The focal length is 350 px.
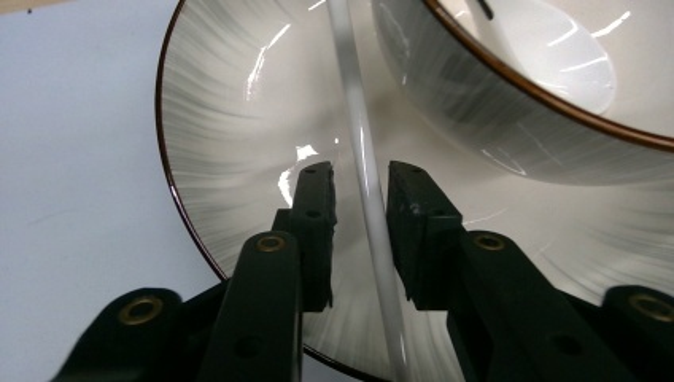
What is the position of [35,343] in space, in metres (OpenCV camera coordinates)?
(-0.099, 0.050, 0.113)

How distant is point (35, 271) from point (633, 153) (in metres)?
0.172

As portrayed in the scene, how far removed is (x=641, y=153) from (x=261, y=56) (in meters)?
0.118

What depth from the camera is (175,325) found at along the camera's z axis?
5.7 centimetres

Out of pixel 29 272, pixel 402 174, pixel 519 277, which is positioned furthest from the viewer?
pixel 29 272

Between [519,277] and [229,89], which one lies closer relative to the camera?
[519,277]

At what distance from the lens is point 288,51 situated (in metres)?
0.136

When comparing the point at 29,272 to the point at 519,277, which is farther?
the point at 29,272

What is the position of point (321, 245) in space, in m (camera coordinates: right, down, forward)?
(-0.003, 0.012, 0.075)

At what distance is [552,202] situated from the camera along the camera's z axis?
0.413 feet

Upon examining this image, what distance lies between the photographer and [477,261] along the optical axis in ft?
0.210

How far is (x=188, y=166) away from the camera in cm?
10.3

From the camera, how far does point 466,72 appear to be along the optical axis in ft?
0.217

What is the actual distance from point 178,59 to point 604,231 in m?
0.153

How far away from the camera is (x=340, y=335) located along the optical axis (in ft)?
0.317

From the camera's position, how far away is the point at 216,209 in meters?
0.106

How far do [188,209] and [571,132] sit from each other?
9.2 centimetres

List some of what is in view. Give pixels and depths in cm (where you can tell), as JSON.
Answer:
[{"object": "bowl", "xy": [509, 120], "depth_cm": 6.8}, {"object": "plate", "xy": [231, 126], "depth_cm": 12.2}, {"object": "white chopstick", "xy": [361, 183]}]
